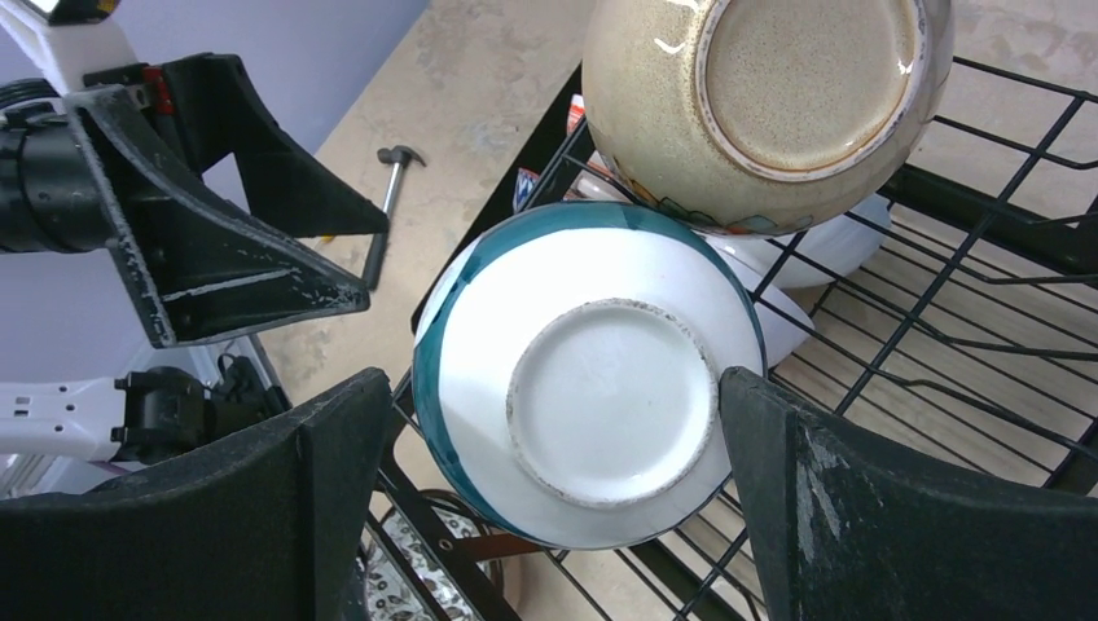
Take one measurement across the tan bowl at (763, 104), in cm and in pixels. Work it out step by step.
True size ≈ 10.2 cm
Opposite edges: (587, 118), (931, 118)
Size in pixels = 931 − 587 = 344 px
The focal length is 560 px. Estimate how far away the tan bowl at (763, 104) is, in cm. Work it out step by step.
Depth = focal length × true size / size in pixels = 560 × 10.2 / 344 = 16.6 cm
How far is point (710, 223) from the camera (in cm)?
18.3
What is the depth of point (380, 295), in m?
0.600
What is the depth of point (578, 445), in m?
0.144
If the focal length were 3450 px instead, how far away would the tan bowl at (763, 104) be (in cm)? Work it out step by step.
Depth = focal length × true size / size in pixels = 3450 × 10.2 / 344 = 102.3 cm
